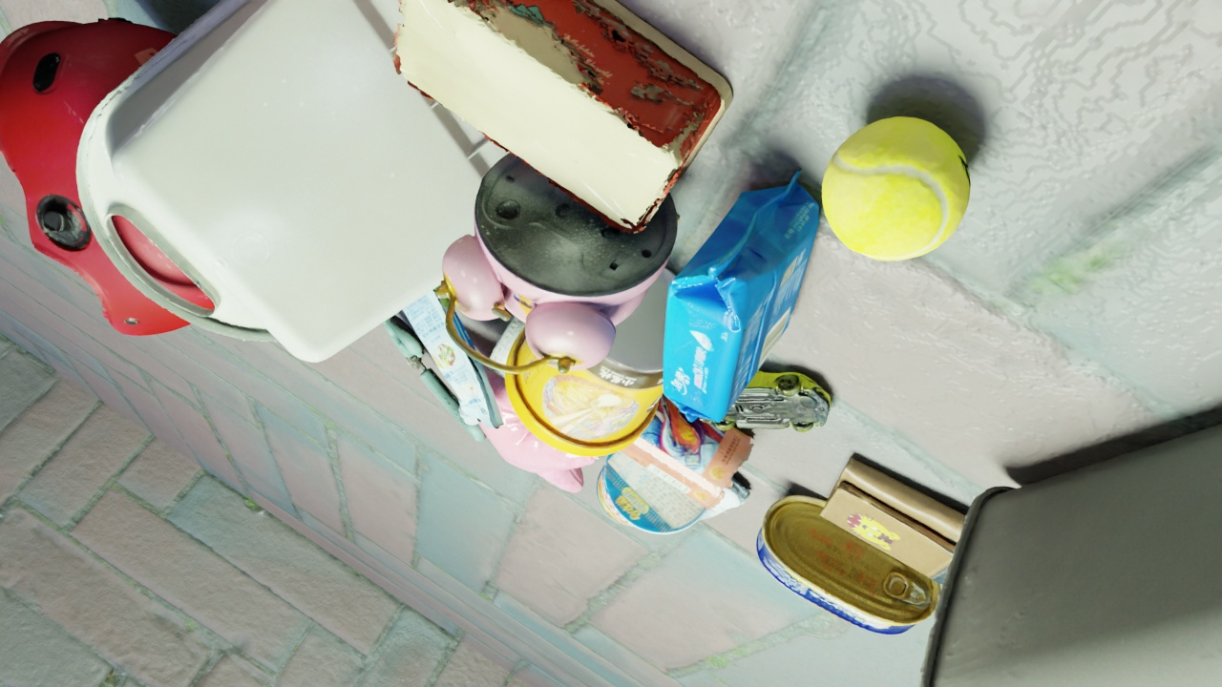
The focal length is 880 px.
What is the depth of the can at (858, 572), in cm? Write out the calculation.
Opposite edges: (767, 510), (920, 622)
True span parallel to the image plane ~ 15.6 cm
Span in the image = sqrt((920 - 767)**2 + (622 - 510)**2) = 190 px
Depth = focal length * true span / span in the image = 880 * 15.6 / 190 = 72.3 cm
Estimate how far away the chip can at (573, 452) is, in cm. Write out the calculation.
Opposite edges: (483, 430), (747, 458)
True span parallel to the image plane ~ 21.5 cm
Span in the image = sqrt((747 - 483)**2 + (458 - 430)**2) = 265 px
Depth = focal length * true span / span in the image = 880 * 21.5 / 265 = 71.4 cm
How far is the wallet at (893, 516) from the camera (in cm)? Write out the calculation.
Opposite edges: (835, 484), (954, 550)
True span parallel to the image plane ~ 10.4 cm
Span in the image = sqrt((954 - 835)**2 + (550 - 484)**2) = 136 px
Depth = focal length * true span / span in the image = 880 * 10.4 / 136 = 67.3 cm
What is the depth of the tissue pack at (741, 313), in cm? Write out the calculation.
Opposite edges: (803, 187), (665, 397)
True span parallel to the image plane ~ 14.7 cm
Span in the image = sqrt((803 - 665)**2 + (397 - 187)**2) = 251 px
Depth = focal length * true span / span in the image = 880 * 14.7 / 251 = 51.5 cm
